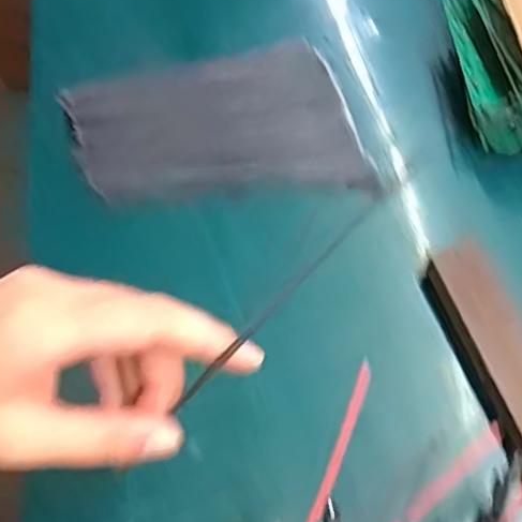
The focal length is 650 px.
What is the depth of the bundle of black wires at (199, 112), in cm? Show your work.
Edge pixels: (68, 130), (351, 116)
True size ≈ 18.4 cm
Size in the image = √((351 − 68)² + (130 − 116)²) = 283 px
Distance from the camera = focal length × true size / size in the image = 650 × 18.4 / 283 = 42.3 cm
